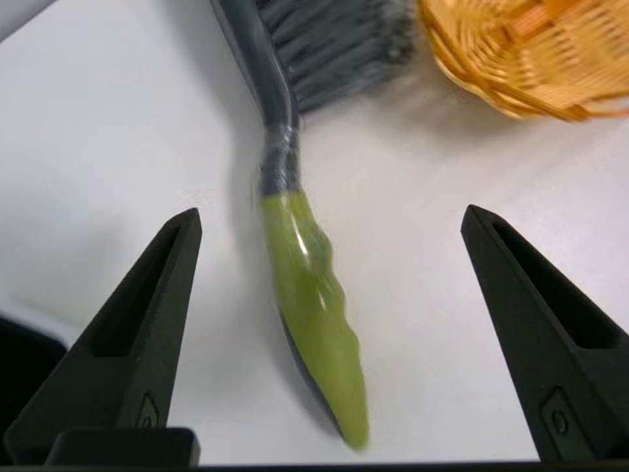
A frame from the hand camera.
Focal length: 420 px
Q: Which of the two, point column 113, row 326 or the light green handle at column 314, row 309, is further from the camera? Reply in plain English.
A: It would be the light green handle at column 314, row 309.
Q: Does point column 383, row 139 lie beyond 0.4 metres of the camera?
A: no
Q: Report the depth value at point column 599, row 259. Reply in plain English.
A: I'd estimate 0.208 metres.
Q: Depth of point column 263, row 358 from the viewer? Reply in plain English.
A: 0.199 metres or so.
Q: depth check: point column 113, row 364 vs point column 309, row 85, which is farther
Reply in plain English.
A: Point column 309, row 85 is the farther one.
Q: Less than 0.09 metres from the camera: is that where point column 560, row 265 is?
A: no
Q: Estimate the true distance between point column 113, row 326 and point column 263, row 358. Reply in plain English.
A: That's roughly 0.127 metres.
